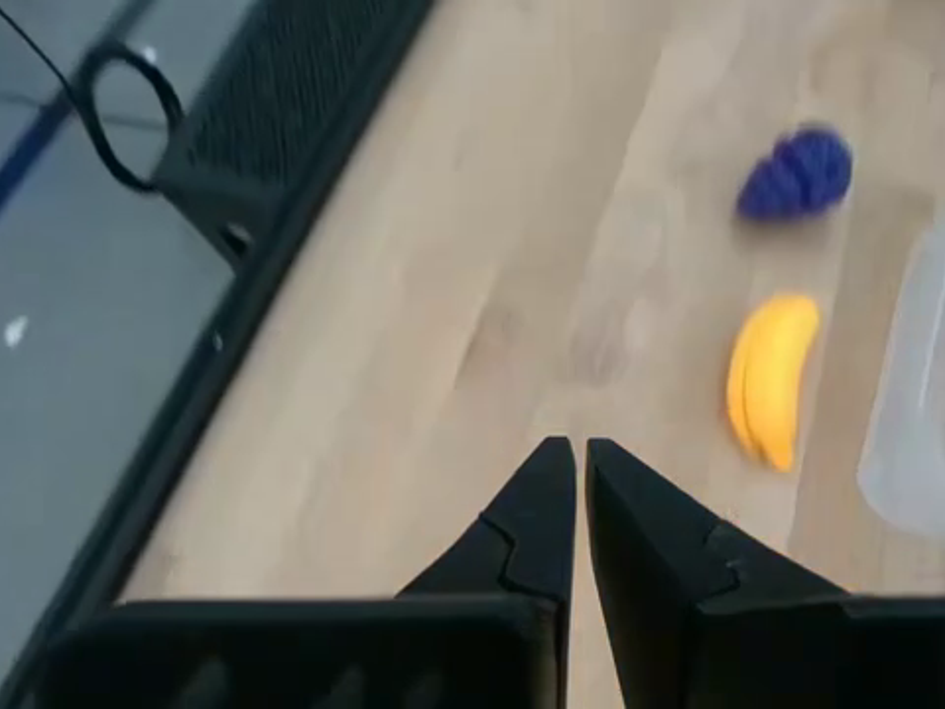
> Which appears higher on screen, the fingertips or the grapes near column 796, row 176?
the grapes near column 796, row 176
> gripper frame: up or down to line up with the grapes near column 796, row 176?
up
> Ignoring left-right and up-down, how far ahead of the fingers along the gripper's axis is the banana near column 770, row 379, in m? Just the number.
0.190
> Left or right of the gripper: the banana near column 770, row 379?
right
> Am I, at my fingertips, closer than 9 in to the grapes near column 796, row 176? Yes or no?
no
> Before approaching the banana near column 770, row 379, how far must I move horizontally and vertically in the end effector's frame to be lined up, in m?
right by 0.108; down by 0.058
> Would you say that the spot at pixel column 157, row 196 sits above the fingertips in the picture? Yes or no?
yes
